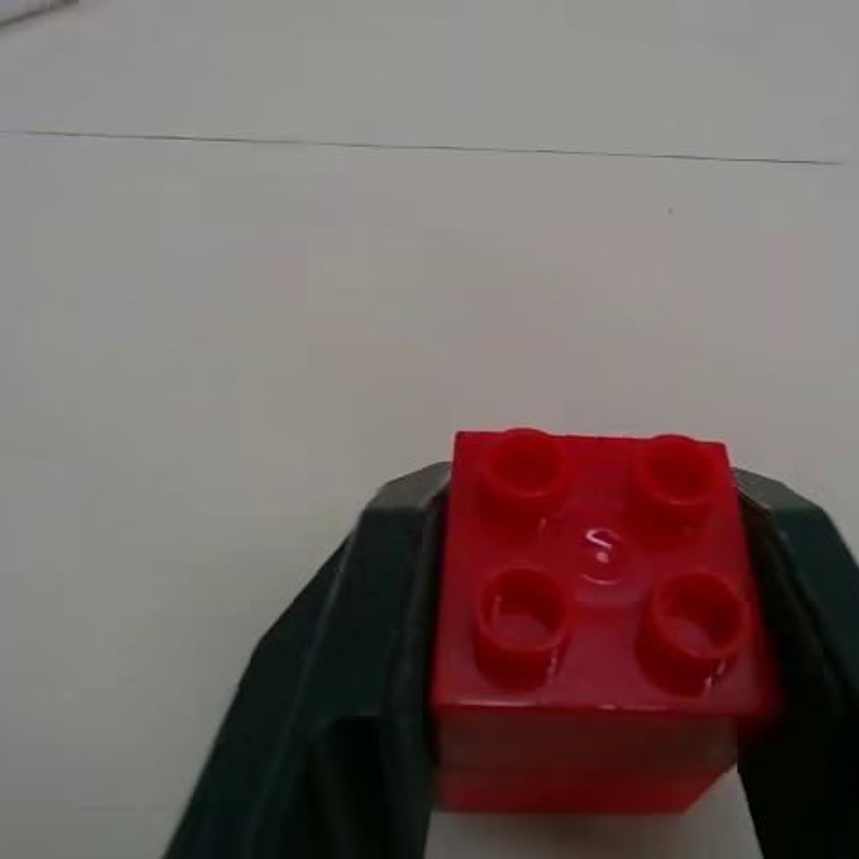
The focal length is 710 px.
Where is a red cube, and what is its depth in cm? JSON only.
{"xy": [595, 616], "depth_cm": 6.7}
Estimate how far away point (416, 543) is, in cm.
6.8
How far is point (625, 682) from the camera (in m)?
0.063
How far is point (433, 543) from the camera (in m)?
0.072
